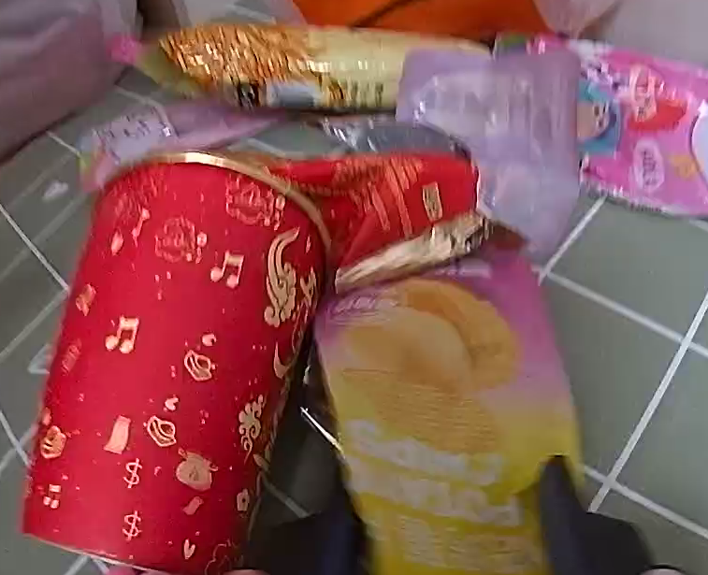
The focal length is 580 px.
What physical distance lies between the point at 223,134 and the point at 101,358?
0.501ft

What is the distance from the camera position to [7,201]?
0.26m

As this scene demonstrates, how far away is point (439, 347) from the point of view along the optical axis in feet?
0.42

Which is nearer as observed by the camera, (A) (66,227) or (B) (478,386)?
(B) (478,386)

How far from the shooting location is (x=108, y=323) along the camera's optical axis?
0.11 meters

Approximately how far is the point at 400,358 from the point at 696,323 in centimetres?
8.7

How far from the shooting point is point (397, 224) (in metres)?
0.15

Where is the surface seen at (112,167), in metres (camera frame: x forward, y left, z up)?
(0.226, 0.103, 0.051)

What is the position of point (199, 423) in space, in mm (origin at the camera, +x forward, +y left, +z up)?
(107, 30, -25)

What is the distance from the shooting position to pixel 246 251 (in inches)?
4.74

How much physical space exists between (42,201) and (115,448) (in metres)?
0.20

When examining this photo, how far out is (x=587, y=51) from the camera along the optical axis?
183 millimetres

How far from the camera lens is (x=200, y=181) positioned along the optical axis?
122 millimetres

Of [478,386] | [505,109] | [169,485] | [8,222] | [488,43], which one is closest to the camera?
[169,485]

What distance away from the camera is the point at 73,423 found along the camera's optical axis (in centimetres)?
10.2

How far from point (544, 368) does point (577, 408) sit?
0.02 meters

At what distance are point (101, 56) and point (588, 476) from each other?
0.33 m

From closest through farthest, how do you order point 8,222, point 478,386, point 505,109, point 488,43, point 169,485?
point 169,485, point 478,386, point 505,109, point 488,43, point 8,222

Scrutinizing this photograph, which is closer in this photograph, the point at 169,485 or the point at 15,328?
the point at 169,485

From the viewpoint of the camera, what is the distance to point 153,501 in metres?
0.10

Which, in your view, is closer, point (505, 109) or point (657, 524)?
point (657, 524)

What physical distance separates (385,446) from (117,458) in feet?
0.17

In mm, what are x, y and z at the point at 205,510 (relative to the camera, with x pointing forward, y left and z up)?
(103, 30, -42)
